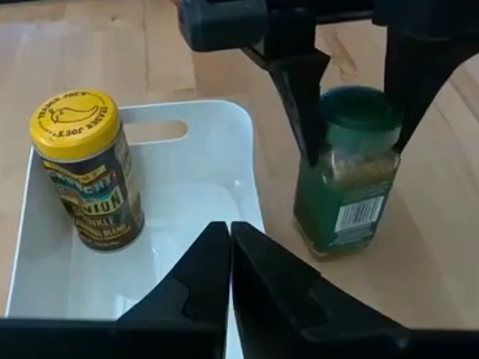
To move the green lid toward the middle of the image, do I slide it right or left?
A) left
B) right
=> A)
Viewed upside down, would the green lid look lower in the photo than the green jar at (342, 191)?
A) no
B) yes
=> B)
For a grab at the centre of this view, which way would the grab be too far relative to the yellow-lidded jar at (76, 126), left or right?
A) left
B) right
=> B)
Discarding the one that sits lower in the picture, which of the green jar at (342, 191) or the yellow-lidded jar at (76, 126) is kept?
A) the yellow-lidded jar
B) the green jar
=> A)
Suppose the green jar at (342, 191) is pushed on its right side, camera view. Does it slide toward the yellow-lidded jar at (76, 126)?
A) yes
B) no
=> A)
